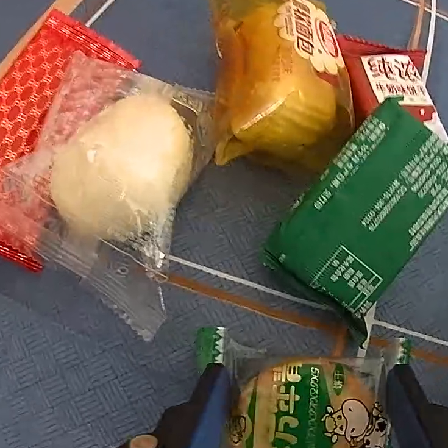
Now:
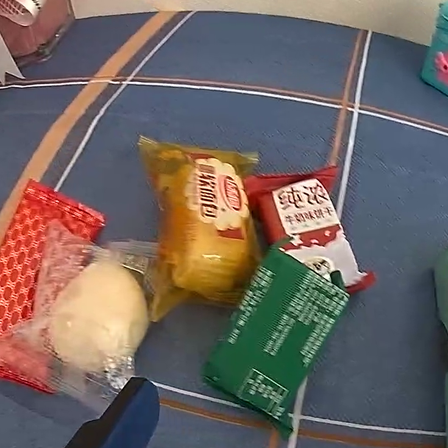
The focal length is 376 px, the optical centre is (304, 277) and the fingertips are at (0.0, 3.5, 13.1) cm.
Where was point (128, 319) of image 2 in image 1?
[173, 162]
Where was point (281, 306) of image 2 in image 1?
[392, 169]
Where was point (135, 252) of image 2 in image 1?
[185, 92]
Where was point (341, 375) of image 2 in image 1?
[421, 278]
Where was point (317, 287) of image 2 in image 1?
[440, 153]
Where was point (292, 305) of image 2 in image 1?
[407, 169]
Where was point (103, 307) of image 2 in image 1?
[142, 143]
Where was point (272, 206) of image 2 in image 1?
[360, 71]
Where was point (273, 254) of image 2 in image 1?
[390, 106]
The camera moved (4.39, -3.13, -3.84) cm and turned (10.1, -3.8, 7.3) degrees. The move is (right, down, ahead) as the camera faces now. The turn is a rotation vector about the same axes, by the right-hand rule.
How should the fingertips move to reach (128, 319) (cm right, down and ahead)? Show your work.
Same point in image 1: (173, 162)
Lens distortion: too large to triangulate
Depth by eye ≈ 16.0 cm
Right of the camera ≈ -8.2 cm
Down from the camera ≈ 1.9 cm
Offset = (right, down, depth) - fingertips = (-8.2, 1.9, 16.0) - (0.0, 3.5, 13.1) = (-8.2, -1.6, 2.9) cm
Between the fingers? no
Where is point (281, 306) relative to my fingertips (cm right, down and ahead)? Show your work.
Same point in image 1: (392, 169)
Lens distortion: small
With the camera's turn undone = (392, 169) rotated by (-10.1, 3.8, -7.3) degrees = (405, 225)
Parallax in x = 405 - 281 = 124 px
Pixels from centre = 405 - 304 = 101 px
Depth = (focal length × move right - pixels from centre × move ahead) / parallax = (376 × 4.39 - 101 × (-3.84)) / 124 = (1650.64 - (-387.84)) / 124 = 2038.48 / 124 = 16.4 cm
Right of the camera = (x - centre x) × depth / focal length = (281 - 304) × 16.4 / 376 = -1.0 cm
Down from the camera = (y - centre y) × depth / focal length = (306 - 277) × 16.4 / 376 = 1.3 cm
Offset = (right, down, depth) - fingertips = (-1.0, 1.3, 16.4) - (0.0, 3.5, 13.1) = (-1.0, -2.2, 3.3) cm
Between the fingers? no
